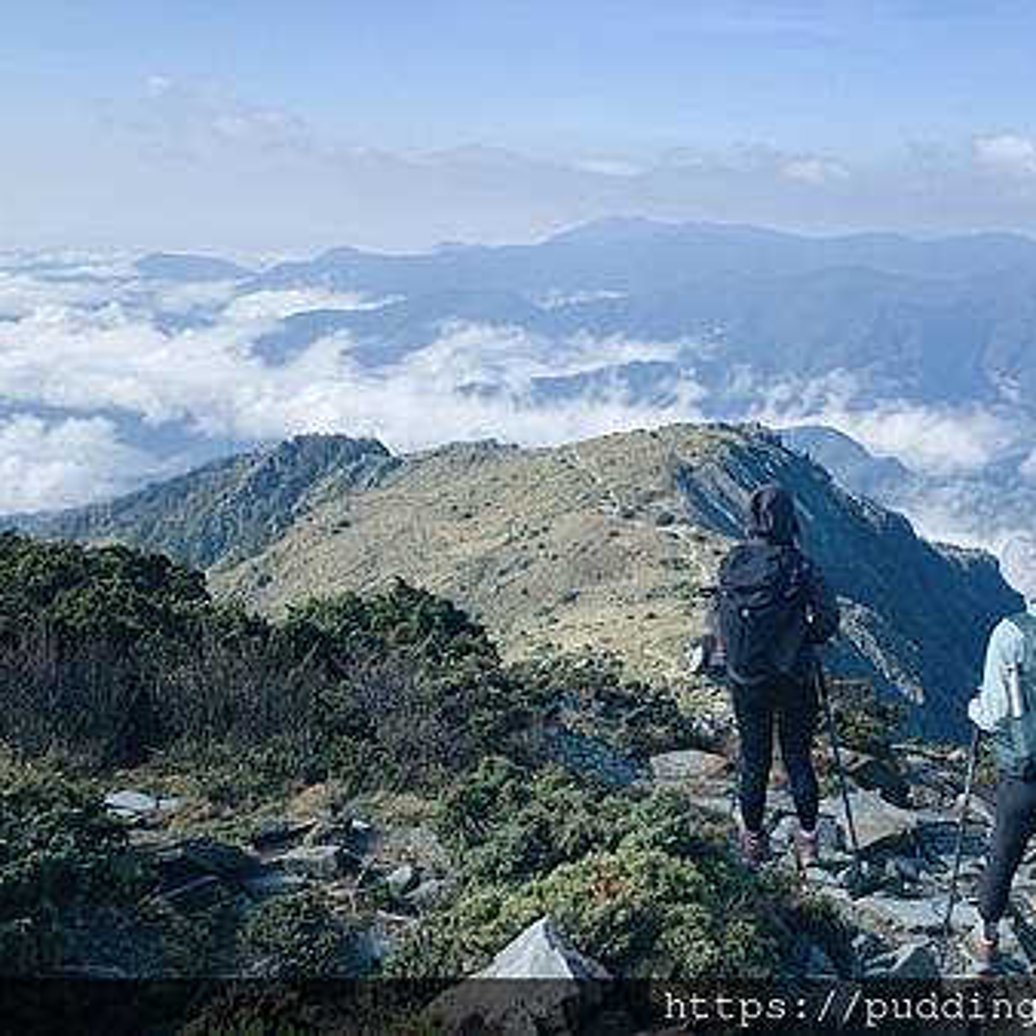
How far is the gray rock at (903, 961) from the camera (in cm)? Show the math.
Opposite edges: (867, 968), (941, 968)
Physical span ≈ 37.6 cm
Span in pixels = 941 - 867 = 74 px
Focal length ≈ 1470 px
Distance from the camera = focal length * physical span / span in pixels = 1470 * 37.6 / 74 = 746.9 cm
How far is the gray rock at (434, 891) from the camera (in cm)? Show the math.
Opposite edges: (413, 906), (453, 878)
Physical span ≈ 27.7 cm
Span in pixels = sqrt((453 - 413)^2 + (906 - 878)^2) = 49 px
Distance from the camera = focal length * physical span / span in pixels = 1470 * 27.7 / 49 = 831.0 cm
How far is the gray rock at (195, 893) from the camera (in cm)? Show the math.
Opposite edges: (159, 897), (223, 880)
Physical span ≈ 36.5 cm
Span in pixels = sqrt((223 - 159)^2 + (897 - 880)^2) = 66 px
Distance from the camera = focal length * physical span / span in pixels = 1470 * 36.5 / 66 = 813.0 cm
